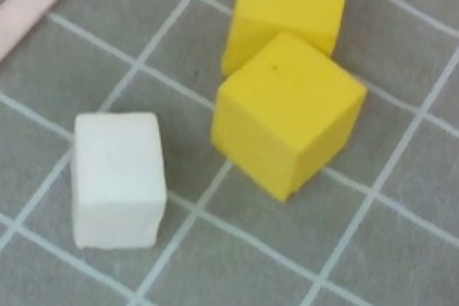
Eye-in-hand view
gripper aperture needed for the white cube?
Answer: ~29 millimeters.
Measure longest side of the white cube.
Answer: ~46 millimeters.
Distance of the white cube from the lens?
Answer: ~335 millimeters.
